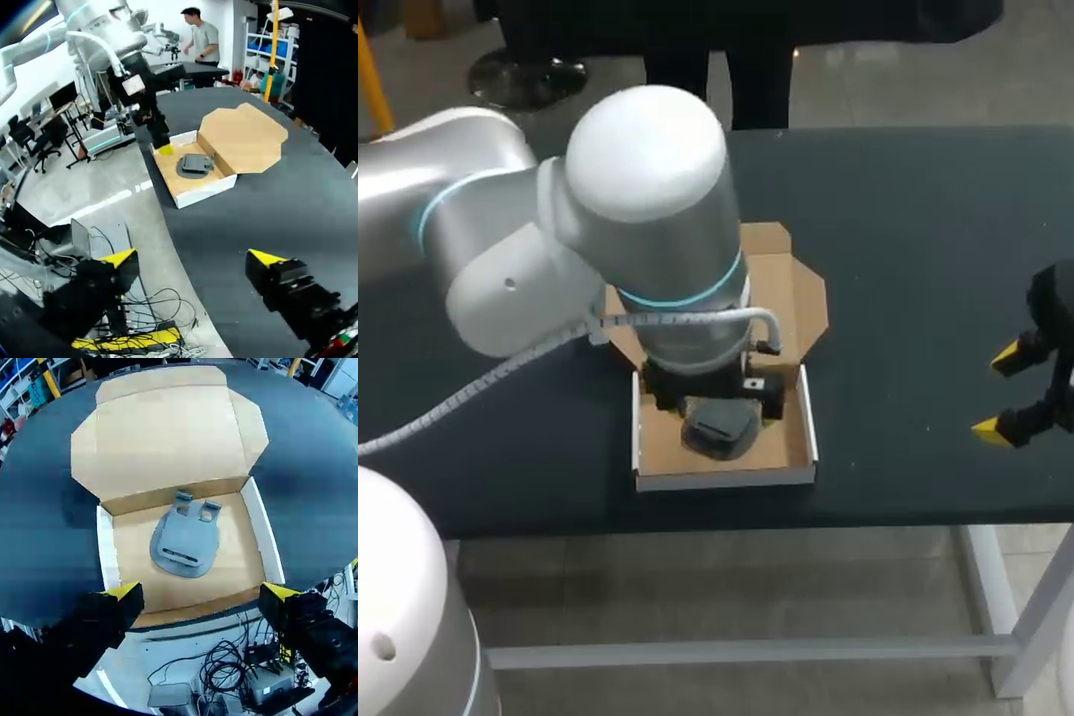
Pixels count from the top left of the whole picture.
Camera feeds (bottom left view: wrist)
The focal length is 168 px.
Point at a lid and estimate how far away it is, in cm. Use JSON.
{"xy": [169, 434], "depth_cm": 18.8}
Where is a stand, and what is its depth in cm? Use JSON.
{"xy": [185, 545], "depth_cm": 19.0}
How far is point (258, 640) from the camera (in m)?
0.75
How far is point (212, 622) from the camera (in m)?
0.83
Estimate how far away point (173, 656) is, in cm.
69.9
